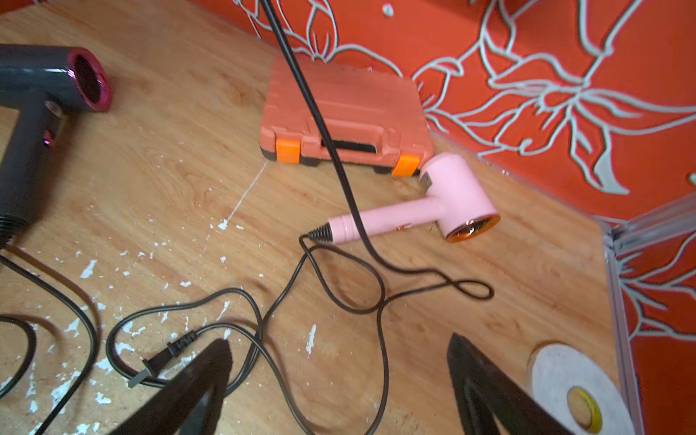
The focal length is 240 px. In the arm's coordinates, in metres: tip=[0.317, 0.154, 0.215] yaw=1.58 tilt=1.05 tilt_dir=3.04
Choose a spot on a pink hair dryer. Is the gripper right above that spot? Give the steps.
Pink hair dryer: at (455, 204)
Where the gripper would land: (305, 371)
Error right in the picture: about 0.185 m
Error up in the picture: about 0.183 m
Picture right, in the arm's axes = (cos(yaw), sin(yaw)) = (cos(1.58), sin(1.58)) = (-0.009, 1.000)
Picture up, in the arm's axes = (-sin(yaw), cos(yaw)) = (-1.000, -0.009)
Move = error right * picture right + error up * picture up = 0.185 * (-0.009, 1.000) + 0.183 * (-1.000, -0.009) = (-0.185, 0.183) m
New position = tip + move = (0.317, 0.154) + (-0.185, 0.183) = (0.132, 0.337) m
Distance to move = sqrt((-0.185)^2 + 0.183^2) = 0.260 m
Lined up (within 0.02 m)? 0.260 >= 0.02, so no
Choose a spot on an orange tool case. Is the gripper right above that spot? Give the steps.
Orange tool case: at (368, 103)
Where the gripper would land: (305, 371)
Error right in the picture: about 0.068 m
Error up in the picture: about 0.354 m
Picture right, in the arm's axes = (cos(yaw), sin(yaw)) = (cos(1.58), sin(1.58)) = (-0.009, 1.000)
Picture up, in the arm's axes = (-sin(yaw), cos(yaw)) = (-1.000, -0.009)
Move = error right * picture right + error up * picture up = 0.068 * (-0.009, 1.000) + 0.354 * (-1.000, -0.009) = (-0.355, 0.065) m
New position = tip + move = (0.317, 0.154) + (-0.355, 0.065) = (-0.038, 0.219) m
Distance to move = sqrt((-0.355)^2 + 0.065^2) = 0.361 m
Lined up (within 0.02 m)? 0.361 >= 0.02, so no
